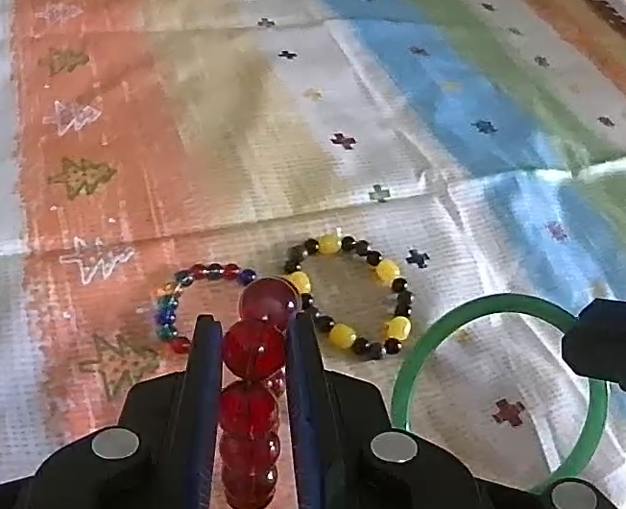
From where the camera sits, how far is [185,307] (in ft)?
1.046

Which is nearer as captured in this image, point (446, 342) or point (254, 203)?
point (446, 342)

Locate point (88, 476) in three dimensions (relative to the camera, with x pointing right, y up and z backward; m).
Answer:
(-0.028, -0.029, -0.069)

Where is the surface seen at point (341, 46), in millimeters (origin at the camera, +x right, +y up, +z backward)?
(29, 193, -528)

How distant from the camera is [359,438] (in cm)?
8.5

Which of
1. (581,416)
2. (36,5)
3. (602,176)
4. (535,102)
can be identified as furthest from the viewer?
(535,102)

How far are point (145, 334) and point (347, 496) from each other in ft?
0.810

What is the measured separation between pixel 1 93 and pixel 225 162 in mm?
182

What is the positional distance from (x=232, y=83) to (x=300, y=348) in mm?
383

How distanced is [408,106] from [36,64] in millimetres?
312

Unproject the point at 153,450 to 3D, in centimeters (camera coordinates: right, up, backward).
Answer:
(-2.2, -2.8, -7.8)

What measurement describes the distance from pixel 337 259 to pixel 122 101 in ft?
0.654

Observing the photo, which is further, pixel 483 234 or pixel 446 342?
pixel 483 234

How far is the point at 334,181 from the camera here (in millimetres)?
406

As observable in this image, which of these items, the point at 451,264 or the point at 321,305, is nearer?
the point at 321,305

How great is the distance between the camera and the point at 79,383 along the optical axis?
0.272 meters

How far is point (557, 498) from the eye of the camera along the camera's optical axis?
0.228 ft

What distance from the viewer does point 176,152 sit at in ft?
1.281

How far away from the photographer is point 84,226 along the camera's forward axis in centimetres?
33.4

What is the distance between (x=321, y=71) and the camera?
1.614 ft

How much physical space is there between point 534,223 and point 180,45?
0.325 meters

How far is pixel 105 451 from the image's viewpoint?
0.074m

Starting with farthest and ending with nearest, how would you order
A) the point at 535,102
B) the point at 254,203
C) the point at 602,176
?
1. the point at 535,102
2. the point at 602,176
3. the point at 254,203
